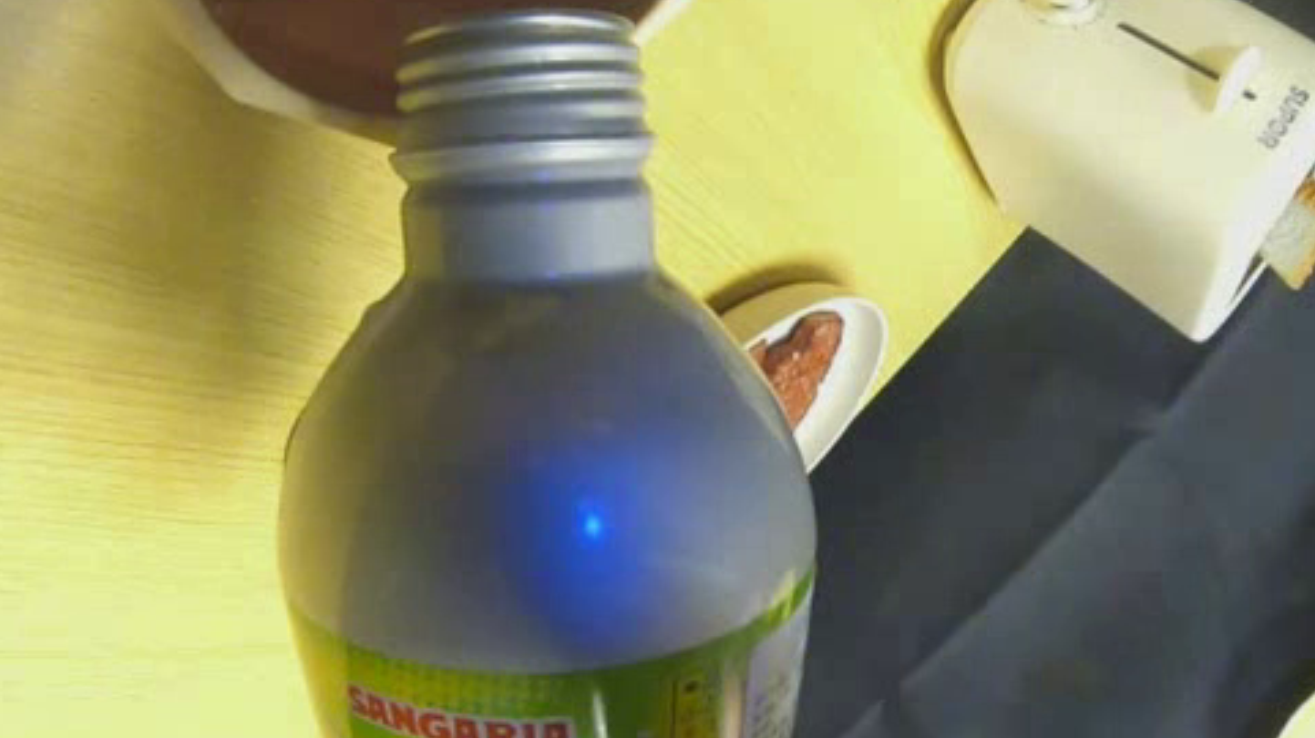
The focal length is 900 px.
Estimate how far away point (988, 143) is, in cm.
38.8
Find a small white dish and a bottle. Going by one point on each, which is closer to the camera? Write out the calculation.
Small white dish: at (775, 307), depth: about 41.3 cm
Bottle: at (542, 471), depth: about 8.1 cm
Comparison: 8.1 < 41.3
Closer to the camera: bottle
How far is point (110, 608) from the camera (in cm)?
33.1
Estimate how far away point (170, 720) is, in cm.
41.6
